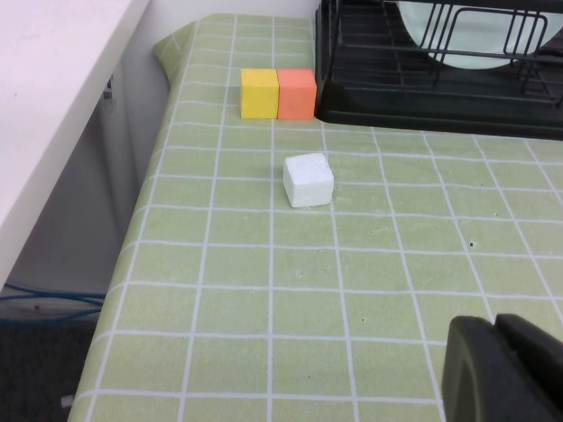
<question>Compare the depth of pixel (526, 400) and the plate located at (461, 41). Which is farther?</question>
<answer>the plate located at (461, 41)</answer>
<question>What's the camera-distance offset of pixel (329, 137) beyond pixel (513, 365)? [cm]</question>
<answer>44.7 centimetres</answer>
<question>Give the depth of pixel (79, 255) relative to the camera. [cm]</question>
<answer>107.5 centimetres</answer>
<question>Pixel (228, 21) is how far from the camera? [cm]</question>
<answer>73.5 centimetres</answer>
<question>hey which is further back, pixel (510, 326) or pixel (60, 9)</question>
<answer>pixel (60, 9)</answer>
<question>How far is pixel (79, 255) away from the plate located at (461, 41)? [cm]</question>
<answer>80.7 centimetres</answer>
